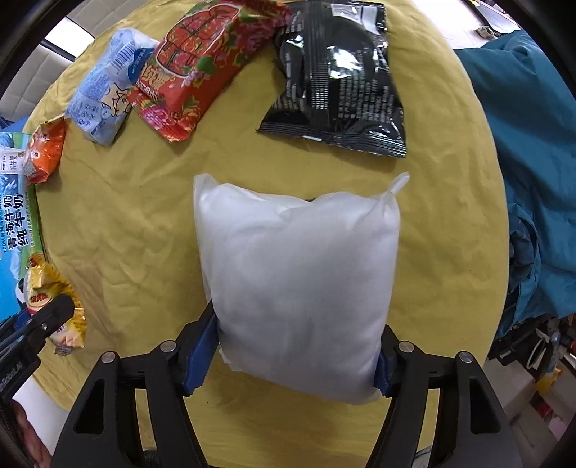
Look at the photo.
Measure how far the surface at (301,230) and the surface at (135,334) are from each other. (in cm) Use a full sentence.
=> Measured in 3D, the distance from the surface at (301,230) to the surface at (135,334) is 15.1 cm.
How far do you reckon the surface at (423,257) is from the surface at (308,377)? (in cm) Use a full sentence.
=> The surface at (423,257) and the surface at (308,377) sit about 7.9 cm from each other.
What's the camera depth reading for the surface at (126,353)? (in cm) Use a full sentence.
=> The image puts the surface at (126,353) at a depth of 13.8 cm.
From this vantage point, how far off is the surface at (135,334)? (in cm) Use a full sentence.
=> The range from the camera to the surface at (135,334) is 13.2 cm.
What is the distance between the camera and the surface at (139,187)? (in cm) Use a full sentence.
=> From the look of it, the surface at (139,187) is 11.5 cm from the camera.
